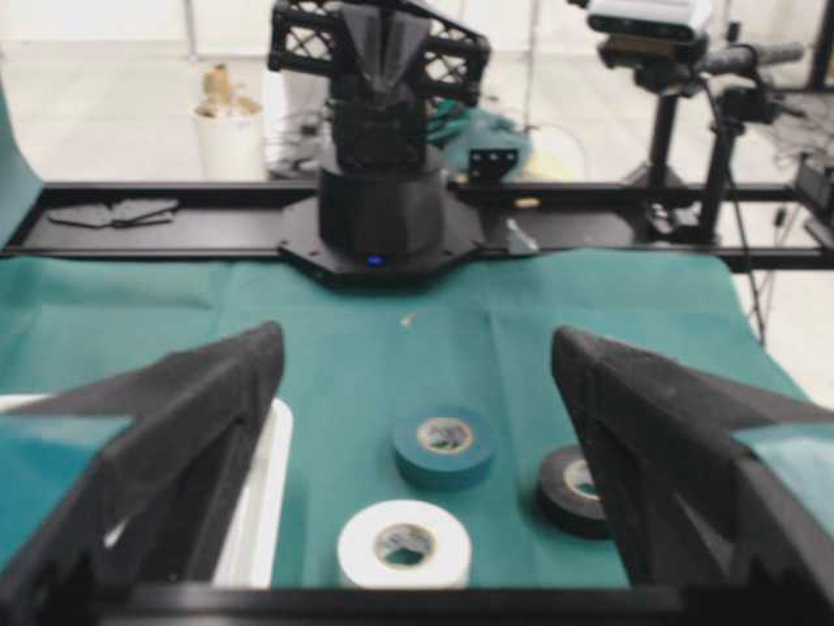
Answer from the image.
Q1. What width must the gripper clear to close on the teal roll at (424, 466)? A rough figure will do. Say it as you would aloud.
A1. Seven centimetres

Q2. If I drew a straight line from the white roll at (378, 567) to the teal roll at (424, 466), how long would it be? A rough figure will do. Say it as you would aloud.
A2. Nine centimetres

